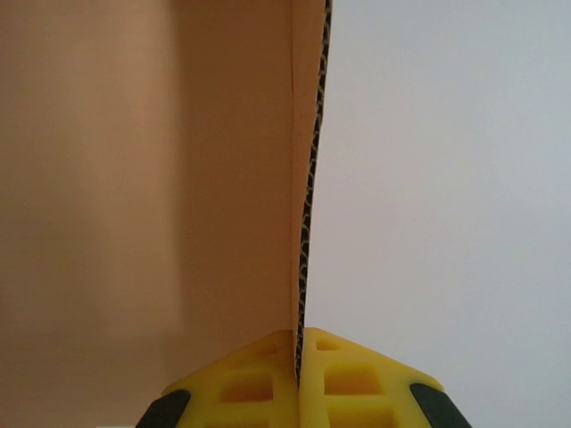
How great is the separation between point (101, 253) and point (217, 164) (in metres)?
0.039

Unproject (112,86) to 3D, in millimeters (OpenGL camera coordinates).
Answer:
(-42, 30, -83)

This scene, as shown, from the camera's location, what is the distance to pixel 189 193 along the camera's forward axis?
0.293 feet

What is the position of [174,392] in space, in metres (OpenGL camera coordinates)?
(-0.021, -0.033, -0.064)

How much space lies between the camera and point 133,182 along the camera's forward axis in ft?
0.286

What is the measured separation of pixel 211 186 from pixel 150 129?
0.020 m

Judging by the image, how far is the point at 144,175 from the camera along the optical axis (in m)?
0.087

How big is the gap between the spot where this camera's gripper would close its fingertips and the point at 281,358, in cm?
1.9

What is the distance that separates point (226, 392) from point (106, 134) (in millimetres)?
65

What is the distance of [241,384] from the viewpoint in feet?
0.232

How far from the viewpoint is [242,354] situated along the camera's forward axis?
77mm

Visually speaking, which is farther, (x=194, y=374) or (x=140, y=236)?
(x=140, y=236)

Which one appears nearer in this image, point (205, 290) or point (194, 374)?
point (194, 374)

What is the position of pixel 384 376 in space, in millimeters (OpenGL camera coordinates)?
(18, -31, -66)

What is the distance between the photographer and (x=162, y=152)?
0.284ft

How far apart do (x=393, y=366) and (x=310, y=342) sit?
0.019m

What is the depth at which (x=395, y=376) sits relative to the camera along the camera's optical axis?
0.066 meters

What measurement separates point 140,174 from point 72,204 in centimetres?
1.9

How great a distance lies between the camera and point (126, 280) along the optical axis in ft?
0.305

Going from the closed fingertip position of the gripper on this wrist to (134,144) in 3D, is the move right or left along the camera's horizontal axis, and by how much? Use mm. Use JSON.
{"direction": "left", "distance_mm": 39}

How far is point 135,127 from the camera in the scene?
3.33 inches

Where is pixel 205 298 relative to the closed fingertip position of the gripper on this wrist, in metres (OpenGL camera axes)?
(-0.023, 0.012, -0.002)

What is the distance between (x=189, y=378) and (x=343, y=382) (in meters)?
0.031
